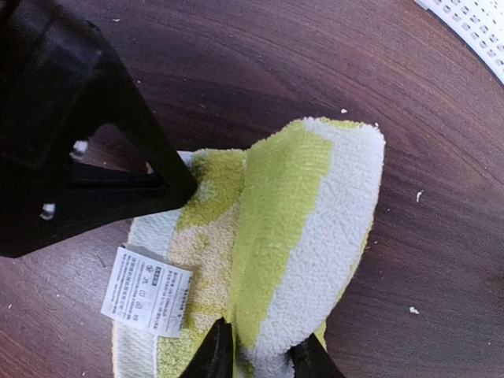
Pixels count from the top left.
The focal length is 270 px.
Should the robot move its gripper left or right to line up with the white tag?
left
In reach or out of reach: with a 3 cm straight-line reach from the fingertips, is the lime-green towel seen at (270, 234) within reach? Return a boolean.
False
